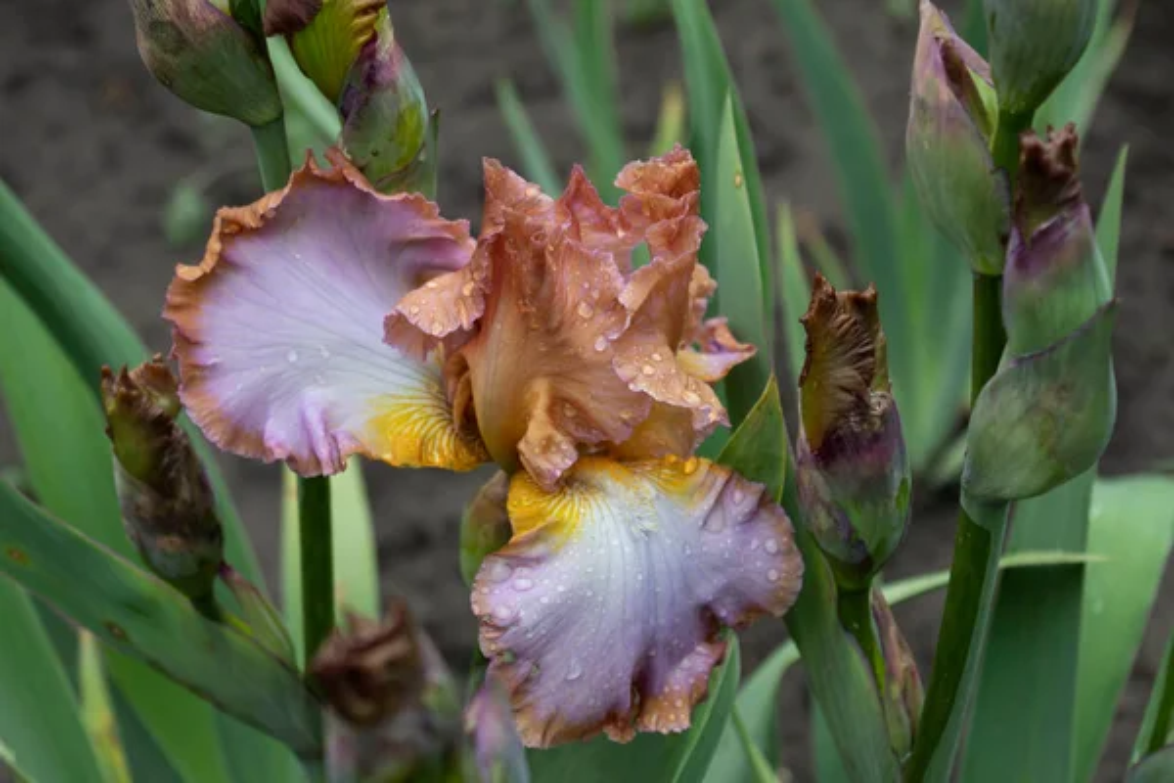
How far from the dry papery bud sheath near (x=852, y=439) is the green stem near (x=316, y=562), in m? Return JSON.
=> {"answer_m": 0.127}
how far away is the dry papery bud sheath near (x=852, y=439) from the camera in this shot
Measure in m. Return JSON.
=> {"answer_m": 0.469}
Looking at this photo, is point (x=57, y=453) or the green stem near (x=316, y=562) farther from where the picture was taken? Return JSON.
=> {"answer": "point (x=57, y=453)"}
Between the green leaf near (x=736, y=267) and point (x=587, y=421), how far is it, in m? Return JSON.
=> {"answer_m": 0.075}
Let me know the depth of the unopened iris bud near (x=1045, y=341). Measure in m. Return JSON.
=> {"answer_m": 0.447}
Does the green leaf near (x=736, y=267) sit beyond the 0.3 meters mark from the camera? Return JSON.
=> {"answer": true}
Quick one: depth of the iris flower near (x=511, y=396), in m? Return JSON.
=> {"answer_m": 0.487}
